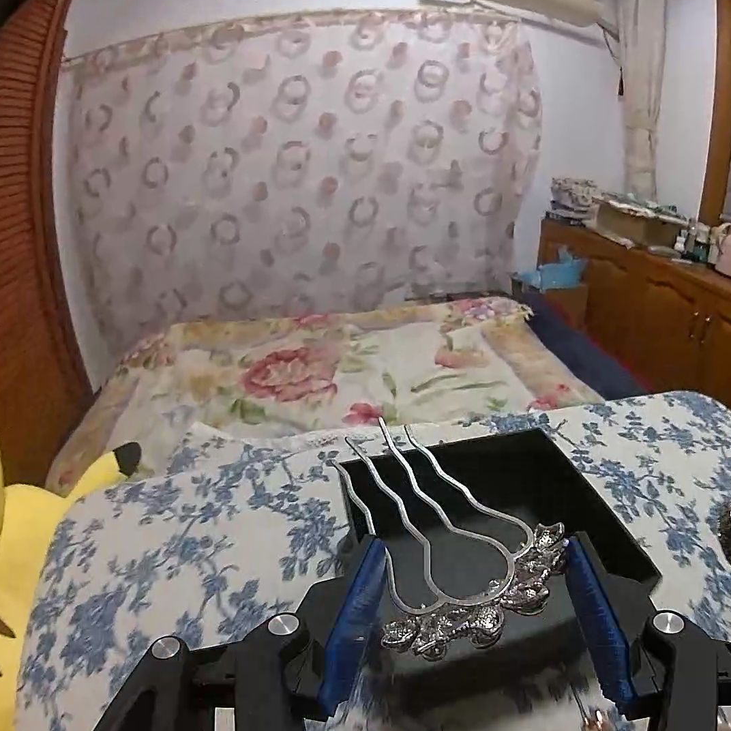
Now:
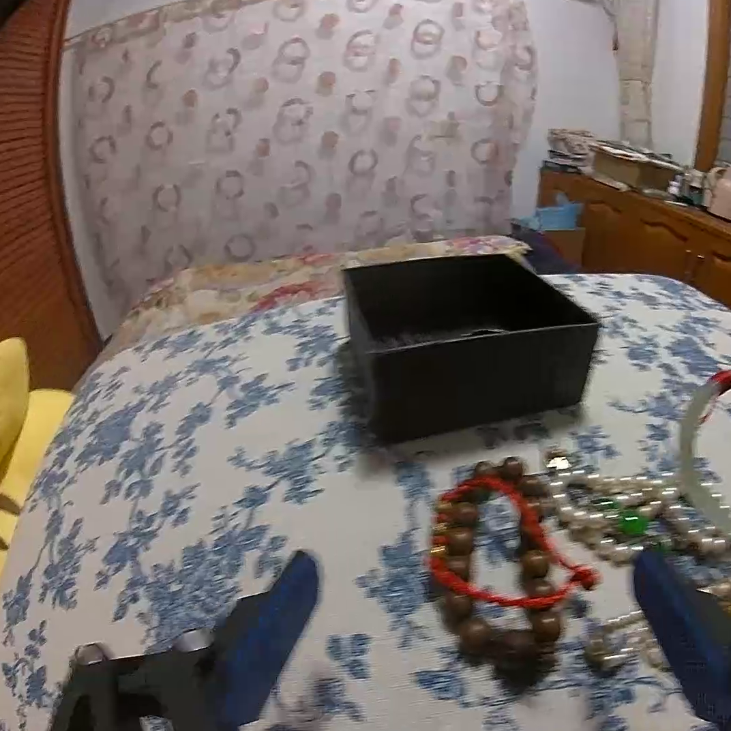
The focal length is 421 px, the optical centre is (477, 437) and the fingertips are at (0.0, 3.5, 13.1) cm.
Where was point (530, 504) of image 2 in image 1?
out of view
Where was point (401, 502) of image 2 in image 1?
out of view
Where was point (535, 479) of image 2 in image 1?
out of view
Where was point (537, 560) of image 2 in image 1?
out of view
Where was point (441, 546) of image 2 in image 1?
out of view
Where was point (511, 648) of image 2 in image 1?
out of view
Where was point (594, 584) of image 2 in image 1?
out of view
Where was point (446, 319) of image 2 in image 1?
[463, 511]
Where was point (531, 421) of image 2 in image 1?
[567, 670]
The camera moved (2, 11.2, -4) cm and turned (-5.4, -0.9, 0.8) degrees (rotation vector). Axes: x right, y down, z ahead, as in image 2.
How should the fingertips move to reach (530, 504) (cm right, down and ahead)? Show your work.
Match in image 1: out of view, so can't triangulate
Depth by eye ~ 18.7 cm
Right of the camera = (x - centre x) * depth / focal length = (530 - 477) * 18.7 / 421 = 2.4 cm
Down from the camera = (y - centre y) * depth / focal length = (504 - 437) * 18.7 / 421 = 3.0 cm
From the fingertips = (right, down, depth) - fingertips = (2.4, 3.0, 18.7) - (0.0, 3.5, 13.1) = (2.4, -0.5, 5.6) cm
Would the fingertips close on that exact spot? no
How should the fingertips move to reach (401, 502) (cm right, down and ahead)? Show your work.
Match in image 1: out of view, so can't triangulate
Depth by eye ~ 19.2 cm
Right of the camera = (x - centre x) * depth / focal length = (401 - 477) * 19.2 / 421 = -3.5 cm
Down from the camera = (y - centre y) * depth / focal length = (502 - 437) * 19.2 / 421 = 3.0 cm
From the fingertips = (right, down, depth) - fingertips = (-3.5, 3.0, 19.2) - (0.0, 3.5, 13.1) = (-3.5, -0.5, 6.1) cm
Would the fingertips close on that exact spot? no
